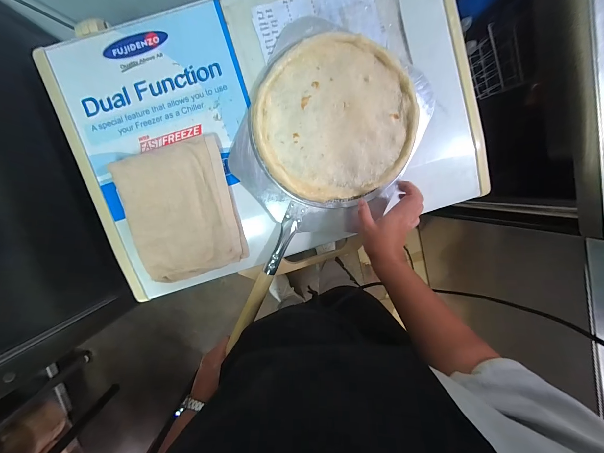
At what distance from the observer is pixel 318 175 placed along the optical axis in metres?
0.46

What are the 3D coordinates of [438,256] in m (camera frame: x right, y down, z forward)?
(0.650, 0.143, 1.215)

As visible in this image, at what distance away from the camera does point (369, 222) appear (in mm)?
410

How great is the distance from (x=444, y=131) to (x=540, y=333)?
2.510 feet

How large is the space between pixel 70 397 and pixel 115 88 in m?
1.45

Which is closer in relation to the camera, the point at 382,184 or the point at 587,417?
the point at 587,417

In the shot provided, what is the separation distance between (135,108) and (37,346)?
40.6 centimetres

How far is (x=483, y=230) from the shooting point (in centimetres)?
105.1

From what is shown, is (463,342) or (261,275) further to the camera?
(261,275)

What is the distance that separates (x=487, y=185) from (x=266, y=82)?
0.45 metres

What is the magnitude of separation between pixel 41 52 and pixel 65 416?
4.652 feet

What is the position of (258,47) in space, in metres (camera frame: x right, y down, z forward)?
(-0.075, -0.309, 0.440)

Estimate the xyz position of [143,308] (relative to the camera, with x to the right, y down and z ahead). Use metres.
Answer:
(-0.696, 0.361, 1.119)

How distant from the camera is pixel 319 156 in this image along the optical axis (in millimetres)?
455

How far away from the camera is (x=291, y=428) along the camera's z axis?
0.24 metres

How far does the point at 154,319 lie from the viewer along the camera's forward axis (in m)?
1.16

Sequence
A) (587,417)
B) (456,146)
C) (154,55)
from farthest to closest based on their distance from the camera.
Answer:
(456,146) > (154,55) > (587,417)

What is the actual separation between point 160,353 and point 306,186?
1.22 metres

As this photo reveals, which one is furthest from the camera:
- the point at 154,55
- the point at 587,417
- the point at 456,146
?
the point at 456,146

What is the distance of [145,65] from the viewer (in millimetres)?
440

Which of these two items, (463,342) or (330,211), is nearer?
(463,342)

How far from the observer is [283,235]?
0.48 metres

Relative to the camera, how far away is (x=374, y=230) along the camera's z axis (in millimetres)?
406
